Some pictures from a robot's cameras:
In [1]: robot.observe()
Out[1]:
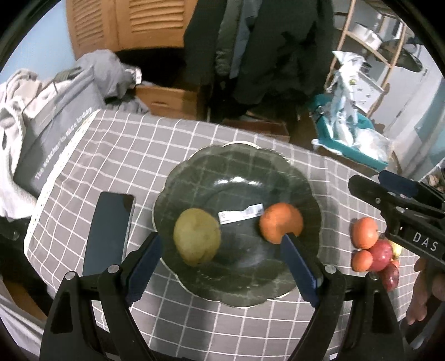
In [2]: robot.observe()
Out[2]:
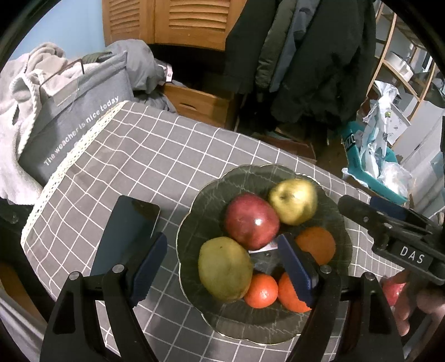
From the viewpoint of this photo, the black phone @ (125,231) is 20.8 cm away.
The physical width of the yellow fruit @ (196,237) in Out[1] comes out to 6.2 cm.
